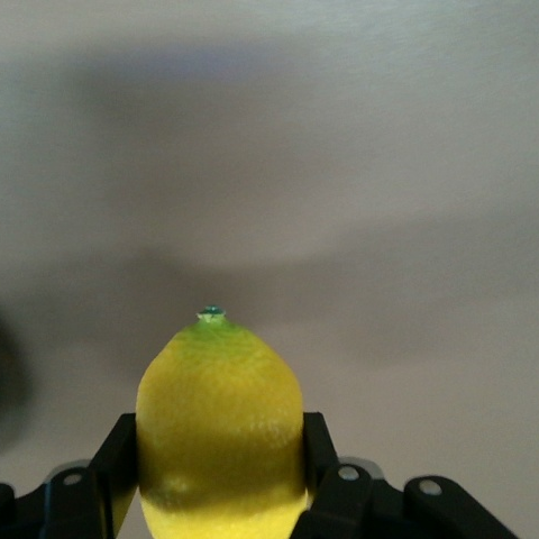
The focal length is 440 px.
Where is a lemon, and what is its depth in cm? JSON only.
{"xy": [219, 401], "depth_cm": 14.1}
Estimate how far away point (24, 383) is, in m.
0.282
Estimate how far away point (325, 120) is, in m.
0.203
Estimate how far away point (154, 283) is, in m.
0.246
